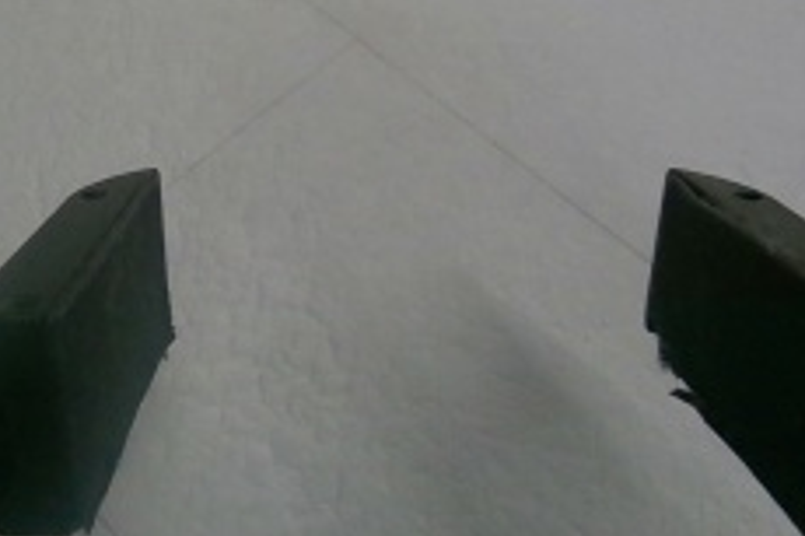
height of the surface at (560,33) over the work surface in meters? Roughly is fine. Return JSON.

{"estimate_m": 0.00}

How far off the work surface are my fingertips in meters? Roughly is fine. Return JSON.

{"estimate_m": 0.02}

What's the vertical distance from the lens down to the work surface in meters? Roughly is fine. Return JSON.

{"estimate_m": 0.12}

